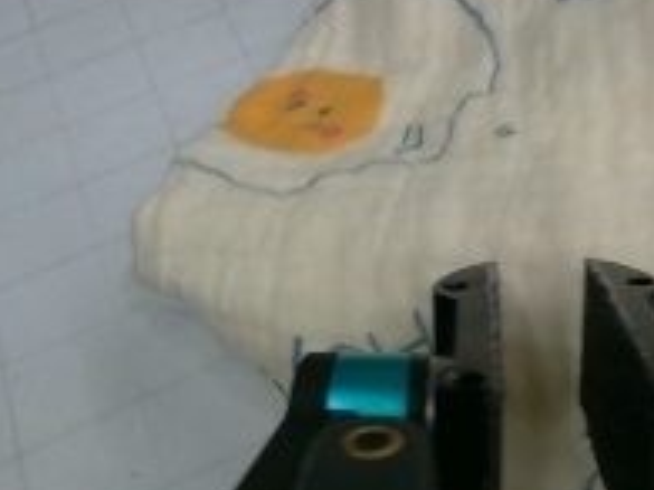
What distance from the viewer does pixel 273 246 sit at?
0.122m

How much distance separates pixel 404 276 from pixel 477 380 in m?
0.041

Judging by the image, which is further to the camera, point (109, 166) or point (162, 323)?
point (109, 166)

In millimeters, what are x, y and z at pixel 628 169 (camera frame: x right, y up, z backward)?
(56, 14, -128)

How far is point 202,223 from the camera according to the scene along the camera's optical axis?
131 mm

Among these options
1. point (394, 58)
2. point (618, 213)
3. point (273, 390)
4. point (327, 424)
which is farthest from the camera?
point (394, 58)

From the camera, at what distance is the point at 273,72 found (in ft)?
0.600

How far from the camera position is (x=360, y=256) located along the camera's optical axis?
11.6 cm

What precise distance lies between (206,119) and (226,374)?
6.8cm

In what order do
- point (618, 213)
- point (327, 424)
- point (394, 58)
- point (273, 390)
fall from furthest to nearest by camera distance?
point (394, 58)
point (273, 390)
point (618, 213)
point (327, 424)

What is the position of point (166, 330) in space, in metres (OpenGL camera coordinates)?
(-0.032, -0.018, -0.156)

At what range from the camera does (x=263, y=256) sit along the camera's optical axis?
0.121 metres

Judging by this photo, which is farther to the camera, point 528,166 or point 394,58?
point 394,58

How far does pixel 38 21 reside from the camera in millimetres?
218

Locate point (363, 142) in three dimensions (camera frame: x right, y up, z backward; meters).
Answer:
(0.008, 0.020, -0.147)

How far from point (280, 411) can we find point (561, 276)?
0.060 meters

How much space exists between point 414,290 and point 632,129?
2.32 inches

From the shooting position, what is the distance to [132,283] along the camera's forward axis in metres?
0.165

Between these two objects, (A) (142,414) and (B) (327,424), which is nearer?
(B) (327,424)

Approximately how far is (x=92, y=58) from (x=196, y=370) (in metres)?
0.098

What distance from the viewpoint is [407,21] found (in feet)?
0.549

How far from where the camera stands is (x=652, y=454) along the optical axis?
0.223 feet
